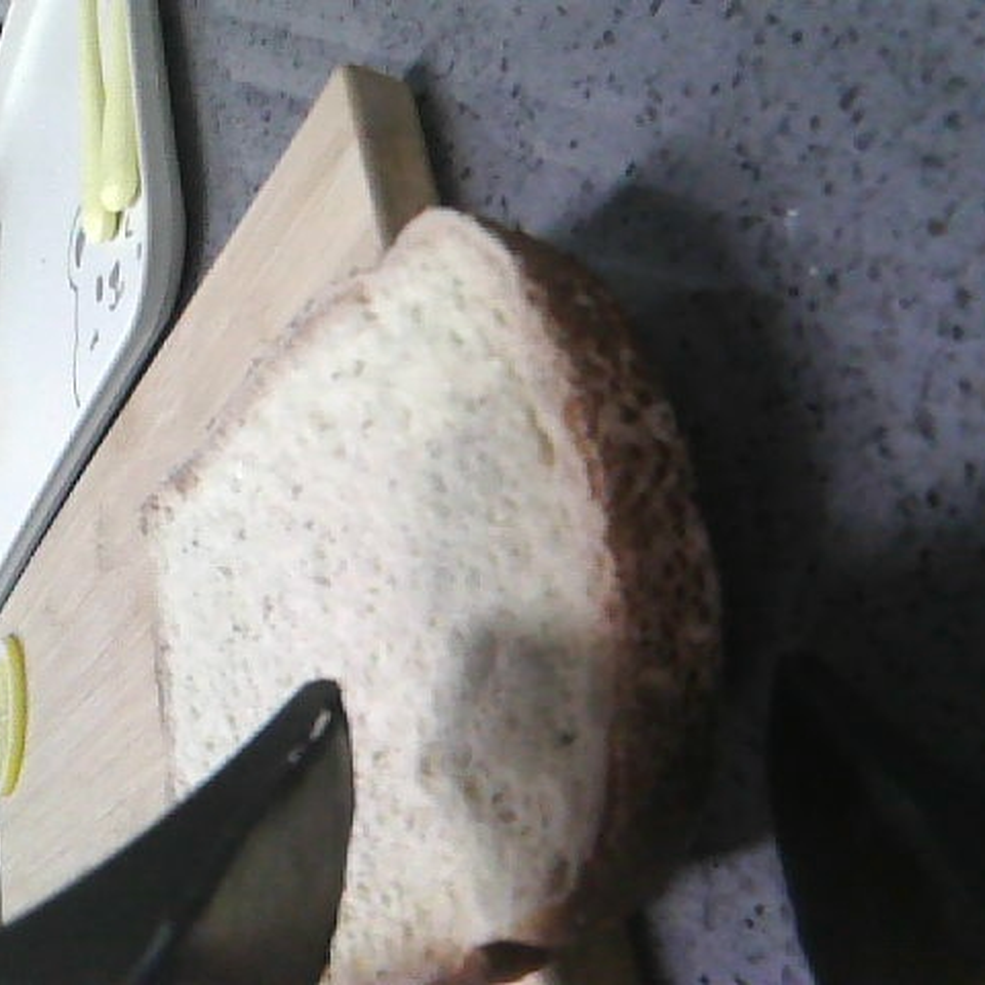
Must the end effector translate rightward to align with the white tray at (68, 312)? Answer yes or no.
No
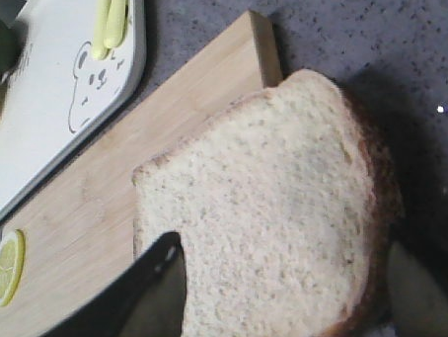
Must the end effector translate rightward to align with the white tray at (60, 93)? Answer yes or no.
No
